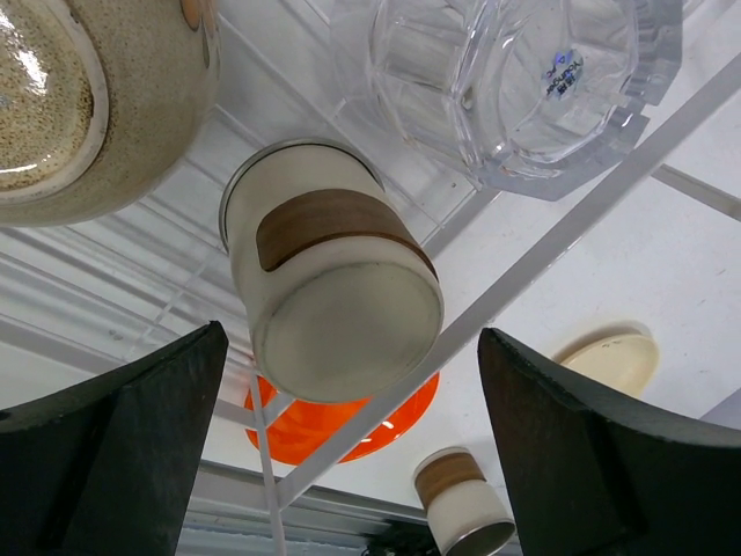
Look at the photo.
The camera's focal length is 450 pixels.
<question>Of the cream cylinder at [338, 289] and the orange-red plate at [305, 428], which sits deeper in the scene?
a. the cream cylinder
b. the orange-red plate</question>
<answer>b</answer>
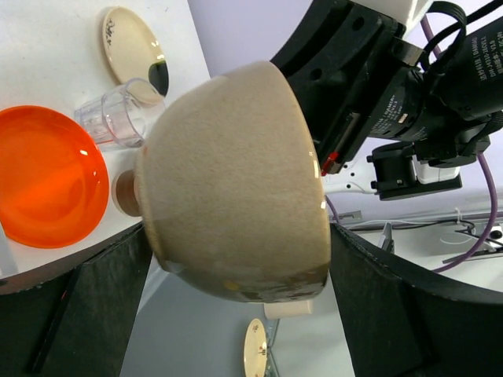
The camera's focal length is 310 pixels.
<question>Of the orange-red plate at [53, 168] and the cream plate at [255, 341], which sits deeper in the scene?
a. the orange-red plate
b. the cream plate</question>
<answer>b</answer>
